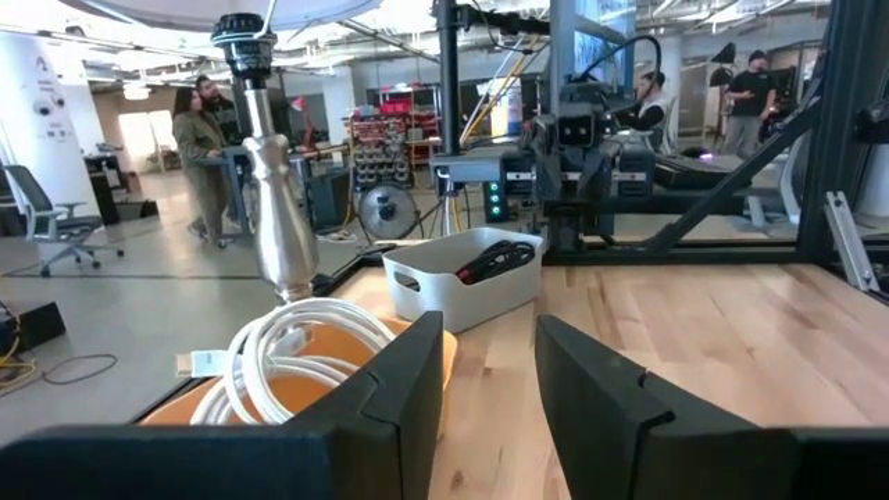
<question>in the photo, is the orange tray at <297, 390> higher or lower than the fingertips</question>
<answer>The orange tray at <297, 390> is lower in the photo.</answer>
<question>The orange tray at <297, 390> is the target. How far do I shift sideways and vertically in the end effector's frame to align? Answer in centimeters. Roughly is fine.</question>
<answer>Move the gripper 12 cm left and 16 cm down.</answer>
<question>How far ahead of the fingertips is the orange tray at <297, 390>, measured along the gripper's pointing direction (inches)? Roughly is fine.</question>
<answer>Something like 7 in.</answer>
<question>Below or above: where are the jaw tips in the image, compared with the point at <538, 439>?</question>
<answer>In the image, the jaw tips are above the point at <538, 439>.</answer>
